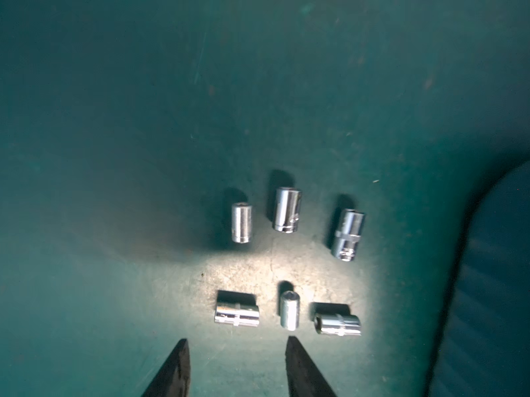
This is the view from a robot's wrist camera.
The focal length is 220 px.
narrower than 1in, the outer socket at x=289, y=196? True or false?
True.

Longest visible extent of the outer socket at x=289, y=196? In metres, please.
0.022m.

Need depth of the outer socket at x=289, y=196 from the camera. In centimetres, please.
11.2cm.

